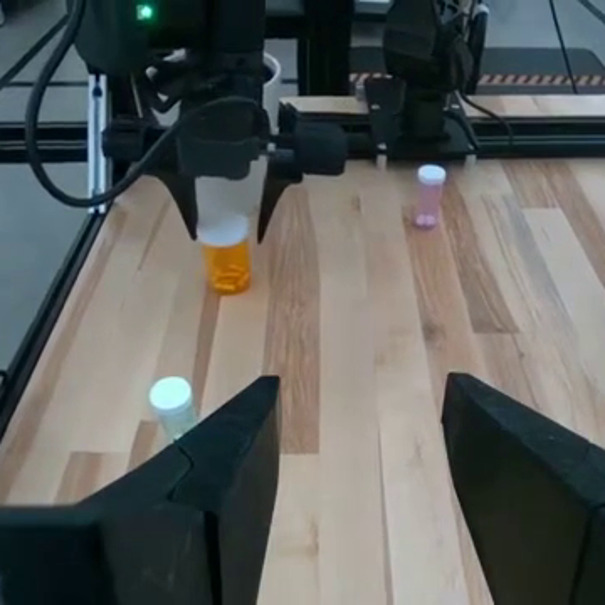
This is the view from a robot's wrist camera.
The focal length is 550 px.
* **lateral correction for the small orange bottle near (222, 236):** Left
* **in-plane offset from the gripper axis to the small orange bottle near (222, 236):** 86 mm left, 49 mm down
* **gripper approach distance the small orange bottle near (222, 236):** 350 mm
